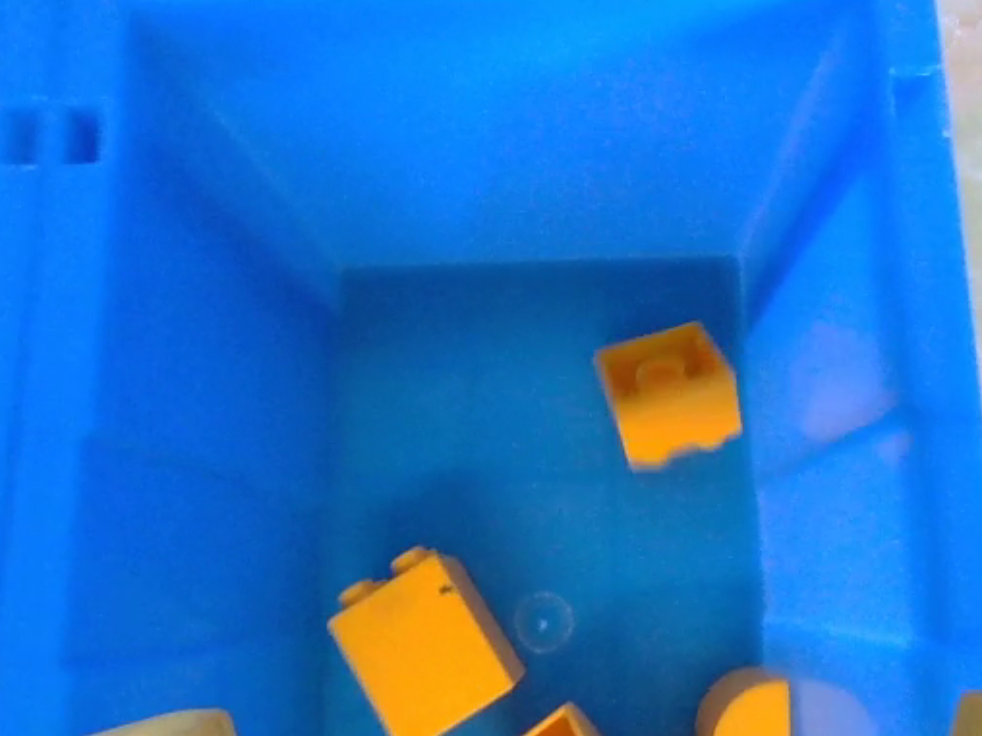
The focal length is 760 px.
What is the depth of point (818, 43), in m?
0.14
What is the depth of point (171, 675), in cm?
13.9
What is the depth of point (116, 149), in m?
0.13
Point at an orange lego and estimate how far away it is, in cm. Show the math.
Location: (430, 655)
Edge pixels: (383, 582), (466, 717)
Span in pixels = sqrt((466 - 383)^2 + (717 - 582)^2) = 158 px
Actual span: about 3.9 cm
Distance = focal length * actual span / span in pixels = 760 * 3.9 / 158 = 18.8 cm
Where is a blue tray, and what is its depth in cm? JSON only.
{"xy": [310, 240], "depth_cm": 20.5}
